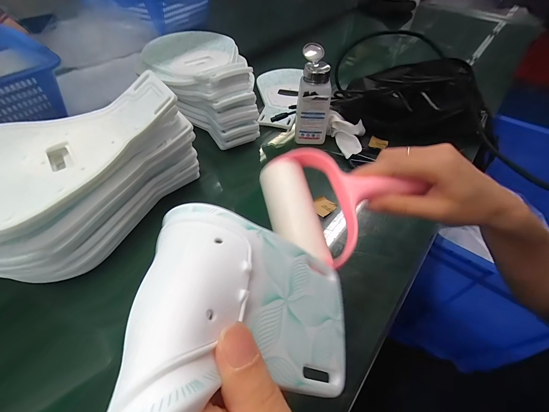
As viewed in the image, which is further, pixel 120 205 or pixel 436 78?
pixel 436 78

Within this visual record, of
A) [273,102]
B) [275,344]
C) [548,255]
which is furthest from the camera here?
[273,102]

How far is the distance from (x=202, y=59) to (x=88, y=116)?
0.847ft

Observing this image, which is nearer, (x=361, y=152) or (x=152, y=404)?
(x=152, y=404)

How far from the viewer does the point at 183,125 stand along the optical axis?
32.5cm

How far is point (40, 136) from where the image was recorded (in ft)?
0.977

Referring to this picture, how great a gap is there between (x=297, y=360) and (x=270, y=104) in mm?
526

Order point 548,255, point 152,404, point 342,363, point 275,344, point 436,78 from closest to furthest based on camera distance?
1. point 152,404
2. point 275,344
3. point 342,363
4. point 548,255
5. point 436,78

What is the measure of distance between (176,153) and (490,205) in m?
0.345

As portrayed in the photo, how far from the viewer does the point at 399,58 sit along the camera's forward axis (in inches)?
52.28

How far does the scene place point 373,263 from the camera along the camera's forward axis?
0.326 m

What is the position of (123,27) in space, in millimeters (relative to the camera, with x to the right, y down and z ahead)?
(-436, -514, 748)

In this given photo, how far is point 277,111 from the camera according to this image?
546mm

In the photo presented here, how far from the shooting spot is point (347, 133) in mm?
463

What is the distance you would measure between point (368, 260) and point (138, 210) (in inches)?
12.29

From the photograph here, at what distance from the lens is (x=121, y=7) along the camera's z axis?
0.722 m

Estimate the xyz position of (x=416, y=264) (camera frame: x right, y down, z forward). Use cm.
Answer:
(17.8, 7.3, 32.6)

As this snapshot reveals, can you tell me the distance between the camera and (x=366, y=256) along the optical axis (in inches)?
13.01

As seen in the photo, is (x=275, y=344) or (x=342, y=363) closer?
(x=275, y=344)

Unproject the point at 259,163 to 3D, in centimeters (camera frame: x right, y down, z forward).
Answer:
(-3.0, -8.4, 51.7)

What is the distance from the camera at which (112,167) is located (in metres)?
0.285

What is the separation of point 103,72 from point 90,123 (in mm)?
460

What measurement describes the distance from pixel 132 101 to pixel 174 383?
1.055 feet
